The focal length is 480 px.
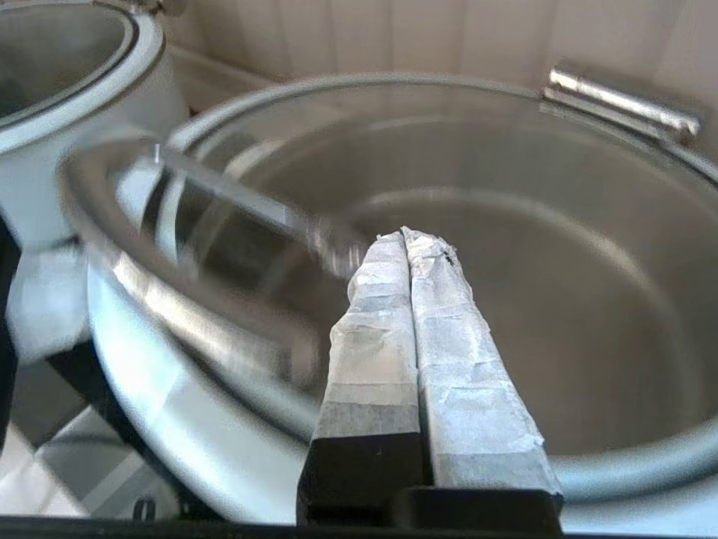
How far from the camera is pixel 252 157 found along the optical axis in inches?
12.66

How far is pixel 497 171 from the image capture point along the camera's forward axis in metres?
0.363

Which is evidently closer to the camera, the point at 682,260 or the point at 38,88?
the point at 682,260

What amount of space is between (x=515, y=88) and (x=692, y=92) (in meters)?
0.126

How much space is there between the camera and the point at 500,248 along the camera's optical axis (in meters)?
0.344

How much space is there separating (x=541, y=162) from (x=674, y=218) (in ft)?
0.320

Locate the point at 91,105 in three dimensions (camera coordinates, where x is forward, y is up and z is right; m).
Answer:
(0.414, 0.141, -0.229)

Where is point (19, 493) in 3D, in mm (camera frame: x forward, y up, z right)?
(300, -140, -212)

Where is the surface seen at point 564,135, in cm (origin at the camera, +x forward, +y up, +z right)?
(34.6, 9.7, 14.8)

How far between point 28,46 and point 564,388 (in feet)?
2.212

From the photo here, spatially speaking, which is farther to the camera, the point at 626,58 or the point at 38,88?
the point at 38,88

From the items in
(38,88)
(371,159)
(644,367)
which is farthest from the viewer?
(38,88)

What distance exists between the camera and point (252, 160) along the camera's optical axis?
1.048 ft

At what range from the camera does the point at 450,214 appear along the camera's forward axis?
365mm

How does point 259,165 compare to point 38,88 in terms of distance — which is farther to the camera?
point 38,88

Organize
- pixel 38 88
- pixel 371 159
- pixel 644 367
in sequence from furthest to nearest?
1. pixel 38 88
2. pixel 371 159
3. pixel 644 367

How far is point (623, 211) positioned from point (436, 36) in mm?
229

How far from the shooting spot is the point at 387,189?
37.3 cm

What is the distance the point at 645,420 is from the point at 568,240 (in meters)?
0.135

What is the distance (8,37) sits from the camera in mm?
562

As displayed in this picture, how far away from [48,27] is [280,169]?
448mm

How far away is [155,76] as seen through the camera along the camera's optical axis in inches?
18.86

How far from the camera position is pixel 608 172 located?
0.330 metres
